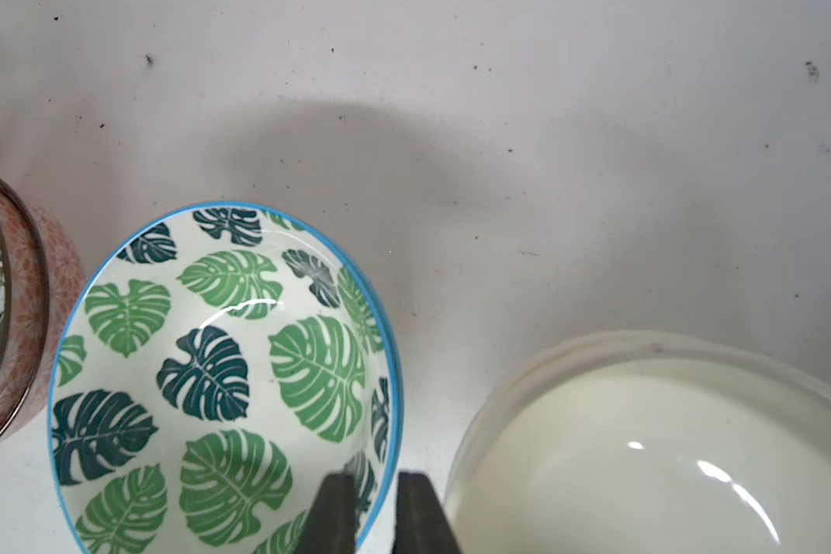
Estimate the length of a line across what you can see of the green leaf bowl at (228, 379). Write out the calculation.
True size ≈ 12.5 cm
Opposite edges: (72, 530), (372, 289)
Size in the image = sqrt((372 - 72)^2 + (530 - 289)^2) = 385 px
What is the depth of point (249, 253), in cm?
19.6
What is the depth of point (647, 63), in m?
0.22
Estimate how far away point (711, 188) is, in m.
0.20
